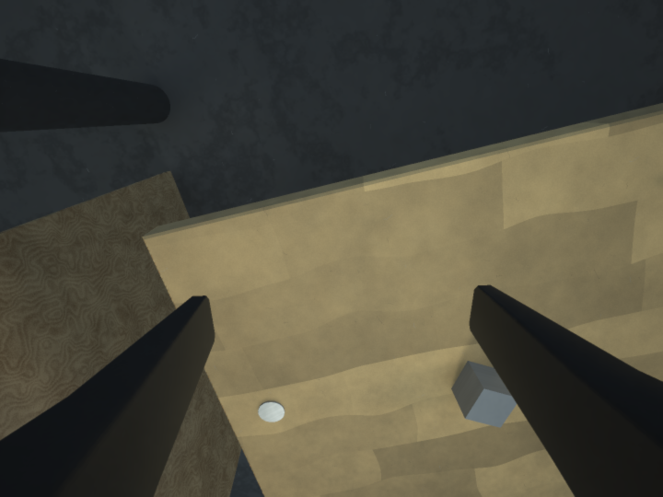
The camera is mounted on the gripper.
(1) whats closer to the camera the coin seen at (271, 410) or the surface at (469, 56)
Solution: The coin seen at (271, 410) is closer.
(2) How much more remote from the camera is the surface at (566, 29) than the surface at (375, 398)? I need it in millimeters.
Solution: My estimate is 495 millimetres.
(3) Which is farther out, the block seen at (482, 395) or the surface at (540, 460)?
Solution: My answer is the surface at (540, 460).
